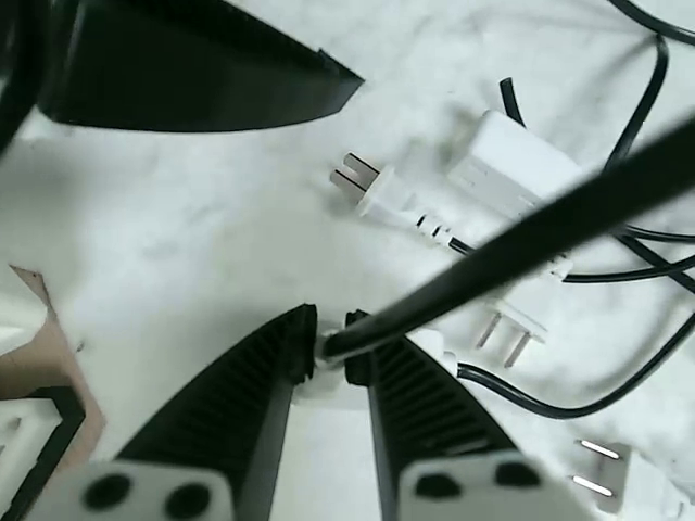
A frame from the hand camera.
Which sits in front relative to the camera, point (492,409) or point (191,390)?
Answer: point (191,390)
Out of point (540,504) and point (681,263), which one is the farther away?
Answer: point (681,263)
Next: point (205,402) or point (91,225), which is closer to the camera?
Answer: point (205,402)
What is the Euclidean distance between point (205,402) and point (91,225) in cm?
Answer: 13.2
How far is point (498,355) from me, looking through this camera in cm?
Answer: 18.5
